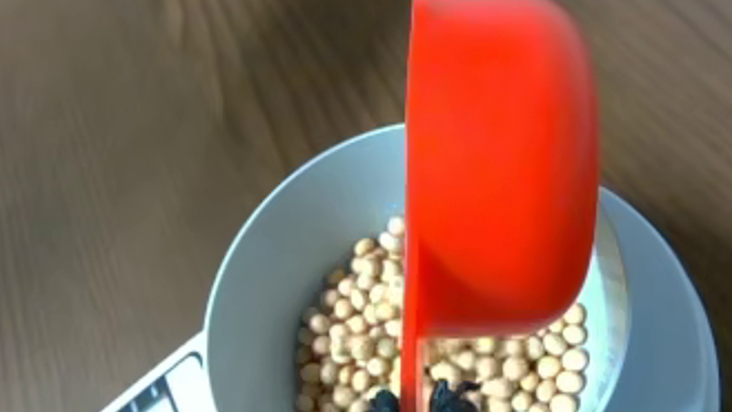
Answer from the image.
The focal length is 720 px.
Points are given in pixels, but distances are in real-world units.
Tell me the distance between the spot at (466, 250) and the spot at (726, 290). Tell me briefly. 0.191 metres
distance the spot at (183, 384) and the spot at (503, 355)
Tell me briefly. Close to 0.132 metres.
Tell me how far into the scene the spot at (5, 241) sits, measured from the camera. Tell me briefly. Roughly 0.389 metres.
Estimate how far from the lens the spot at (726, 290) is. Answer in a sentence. It's roughly 0.251 metres from the lens.
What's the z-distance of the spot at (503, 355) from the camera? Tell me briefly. About 0.218 metres from the camera.
